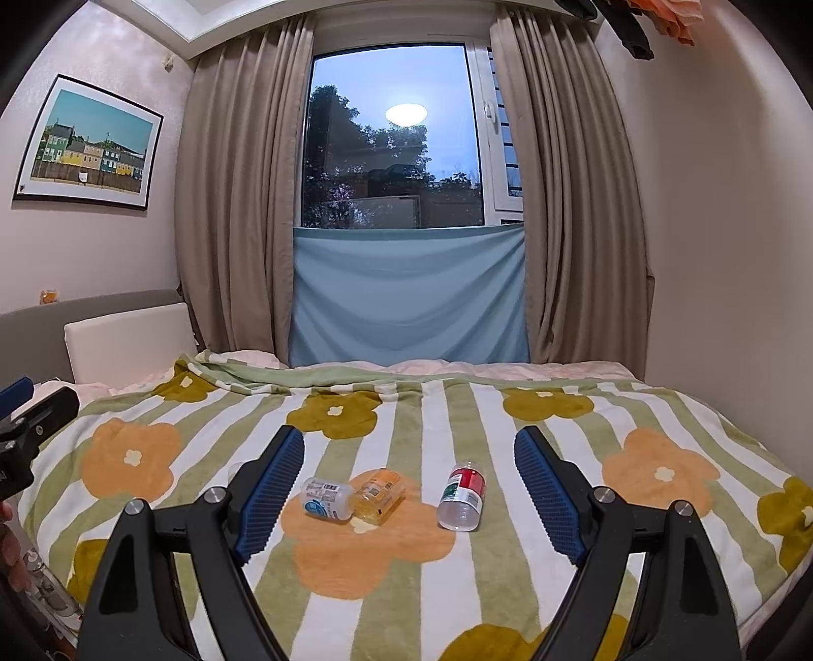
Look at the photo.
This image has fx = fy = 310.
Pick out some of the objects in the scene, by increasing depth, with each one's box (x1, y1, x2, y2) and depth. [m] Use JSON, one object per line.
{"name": "clear plastic bottle", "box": [436, 461, 485, 532], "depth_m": 0.398}
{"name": "clear plastic bottle", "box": [353, 468, 405, 525], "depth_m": 0.426}
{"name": "clear plastic bottle", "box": [299, 477, 354, 521], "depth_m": 0.429}
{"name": "white pillow", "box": [212, 350, 288, 369], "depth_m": 1.016}
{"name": "beige curtain", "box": [175, 15, 314, 362], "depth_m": 1.029}
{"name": "beige curtain", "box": [491, 7, 653, 377], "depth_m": 1.135}
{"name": "light blue cloth", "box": [290, 225, 529, 366], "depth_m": 1.360}

